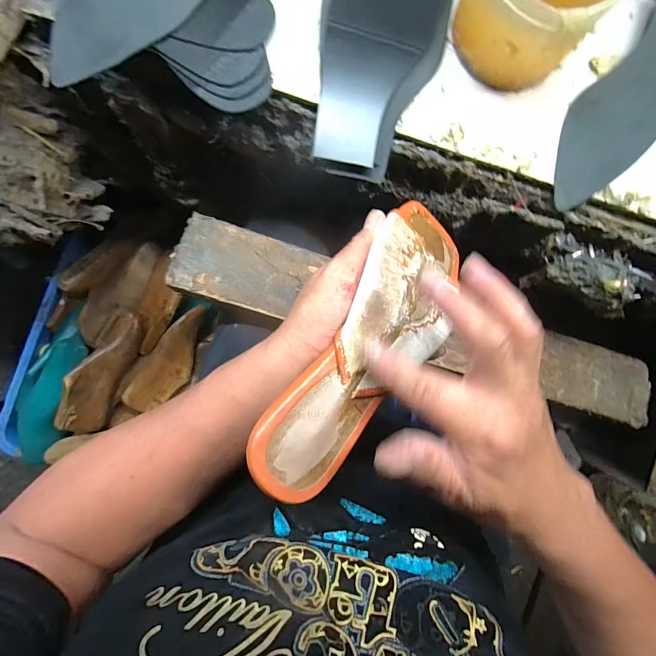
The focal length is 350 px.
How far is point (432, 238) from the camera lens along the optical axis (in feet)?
0.933

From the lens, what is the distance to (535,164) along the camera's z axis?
277mm

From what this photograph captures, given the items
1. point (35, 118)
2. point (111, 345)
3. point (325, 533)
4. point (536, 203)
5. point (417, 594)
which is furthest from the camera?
point (111, 345)

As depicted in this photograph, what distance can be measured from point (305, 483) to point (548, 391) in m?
0.363

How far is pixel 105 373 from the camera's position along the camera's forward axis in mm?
654

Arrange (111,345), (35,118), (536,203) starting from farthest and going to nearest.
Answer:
(111,345) → (35,118) → (536,203)

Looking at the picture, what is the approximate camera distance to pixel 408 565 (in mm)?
254

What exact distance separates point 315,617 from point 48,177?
0.451 m

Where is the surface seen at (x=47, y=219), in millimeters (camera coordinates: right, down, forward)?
(-276, -110, 373)

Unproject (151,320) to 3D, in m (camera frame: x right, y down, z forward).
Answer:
(-0.312, -0.017, 0.666)

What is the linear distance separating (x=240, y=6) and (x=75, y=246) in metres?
0.614

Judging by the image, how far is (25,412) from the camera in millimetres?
696

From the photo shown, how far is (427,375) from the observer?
19.4 cm

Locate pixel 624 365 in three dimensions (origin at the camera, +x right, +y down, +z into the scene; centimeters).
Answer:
(40.0, 4.9, 43.8)

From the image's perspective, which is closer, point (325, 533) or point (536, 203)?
point (325, 533)

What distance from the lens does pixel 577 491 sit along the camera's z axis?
0.696 feet

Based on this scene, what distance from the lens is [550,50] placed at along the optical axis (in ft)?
0.751

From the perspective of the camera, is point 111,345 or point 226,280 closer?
point 226,280

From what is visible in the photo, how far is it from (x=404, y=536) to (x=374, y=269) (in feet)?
0.653

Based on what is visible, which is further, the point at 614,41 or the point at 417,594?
the point at 614,41

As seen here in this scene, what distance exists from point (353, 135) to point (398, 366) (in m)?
0.190

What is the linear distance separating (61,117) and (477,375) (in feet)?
1.560

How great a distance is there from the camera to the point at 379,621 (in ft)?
0.714
